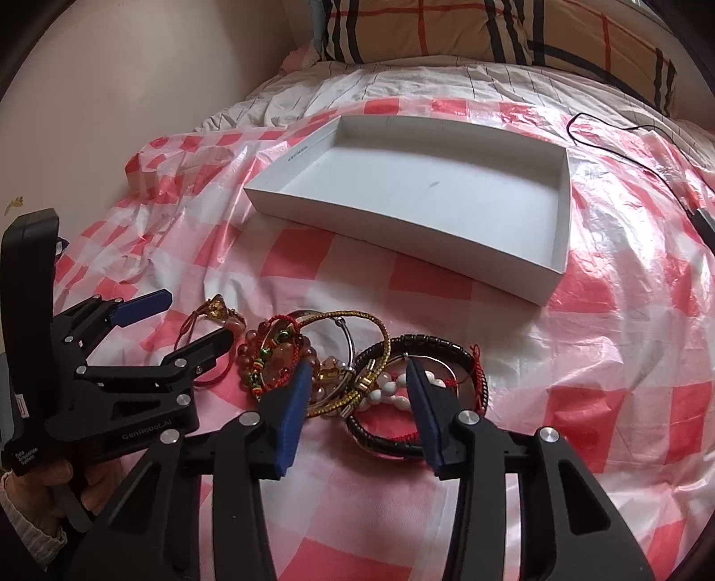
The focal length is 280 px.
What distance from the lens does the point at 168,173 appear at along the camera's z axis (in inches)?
14.20

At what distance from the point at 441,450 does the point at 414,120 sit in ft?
1.078

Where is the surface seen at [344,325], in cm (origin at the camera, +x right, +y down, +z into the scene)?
(-0.9, 1.5, 16.2)

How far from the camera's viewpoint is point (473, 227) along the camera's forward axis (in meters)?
0.201

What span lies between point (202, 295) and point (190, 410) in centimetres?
16.2

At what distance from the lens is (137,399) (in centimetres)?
8.7

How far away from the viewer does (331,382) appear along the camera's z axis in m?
0.152

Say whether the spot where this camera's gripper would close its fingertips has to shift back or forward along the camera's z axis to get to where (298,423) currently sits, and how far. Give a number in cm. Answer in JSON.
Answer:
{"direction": "back", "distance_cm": 4.0}

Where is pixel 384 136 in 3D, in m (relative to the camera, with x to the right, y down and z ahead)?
(0.032, -0.207, 0.304)

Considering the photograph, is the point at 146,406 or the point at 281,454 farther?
the point at 146,406

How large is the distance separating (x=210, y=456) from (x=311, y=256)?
0.586 ft

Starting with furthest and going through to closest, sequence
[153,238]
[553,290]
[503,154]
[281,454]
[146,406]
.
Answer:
[153,238], [503,154], [553,290], [146,406], [281,454]

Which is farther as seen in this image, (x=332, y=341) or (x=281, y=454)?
(x=332, y=341)

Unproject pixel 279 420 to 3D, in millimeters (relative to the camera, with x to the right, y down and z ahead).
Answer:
(-25, 38, 78)

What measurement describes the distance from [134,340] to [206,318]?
100 millimetres

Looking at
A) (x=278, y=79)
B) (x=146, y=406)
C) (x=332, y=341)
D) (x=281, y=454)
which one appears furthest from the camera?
(x=278, y=79)

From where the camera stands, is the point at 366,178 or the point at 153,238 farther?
the point at 153,238

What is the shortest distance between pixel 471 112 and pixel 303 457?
467 mm

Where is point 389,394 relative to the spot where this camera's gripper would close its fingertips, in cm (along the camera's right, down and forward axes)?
(1.6, 1.5, 1.3)

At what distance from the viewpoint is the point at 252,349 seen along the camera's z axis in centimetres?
18.0

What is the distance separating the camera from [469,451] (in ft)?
0.215

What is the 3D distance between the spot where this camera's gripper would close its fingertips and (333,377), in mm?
30

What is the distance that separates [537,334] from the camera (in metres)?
0.145

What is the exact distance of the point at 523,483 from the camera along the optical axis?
0.061 m

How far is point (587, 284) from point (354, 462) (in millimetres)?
194

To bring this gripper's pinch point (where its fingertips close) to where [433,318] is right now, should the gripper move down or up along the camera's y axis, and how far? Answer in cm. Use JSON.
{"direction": "up", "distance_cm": 2.5}

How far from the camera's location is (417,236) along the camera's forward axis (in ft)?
0.574
